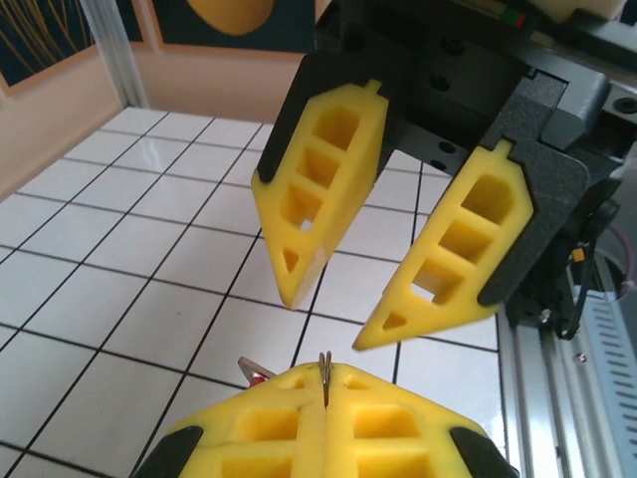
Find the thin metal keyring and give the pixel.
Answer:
(325, 362)

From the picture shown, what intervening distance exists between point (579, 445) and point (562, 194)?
34.9cm

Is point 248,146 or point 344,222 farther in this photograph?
point 248,146

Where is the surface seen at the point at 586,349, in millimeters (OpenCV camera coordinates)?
(277, 111, 400)

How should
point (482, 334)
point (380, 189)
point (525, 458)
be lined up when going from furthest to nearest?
point (380, 189)
point (482, 334)
point (525, 458)

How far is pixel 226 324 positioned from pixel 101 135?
0.505 meters

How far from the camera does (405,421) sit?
71mm

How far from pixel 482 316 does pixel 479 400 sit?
0.316 m

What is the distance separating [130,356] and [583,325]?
48.0 centimetres

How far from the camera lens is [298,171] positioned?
0.109m

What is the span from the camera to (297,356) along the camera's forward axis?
40.0 centimetres

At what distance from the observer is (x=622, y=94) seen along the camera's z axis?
99 millimetres

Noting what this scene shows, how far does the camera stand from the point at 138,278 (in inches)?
18.69

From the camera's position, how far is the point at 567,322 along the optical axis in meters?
0.411

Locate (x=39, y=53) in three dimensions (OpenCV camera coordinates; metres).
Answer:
(-0.461, -0.312, 0.648)

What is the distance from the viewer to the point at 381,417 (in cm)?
7.3

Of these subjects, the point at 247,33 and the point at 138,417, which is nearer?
the point at 138,417

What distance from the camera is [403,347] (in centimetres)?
40.6
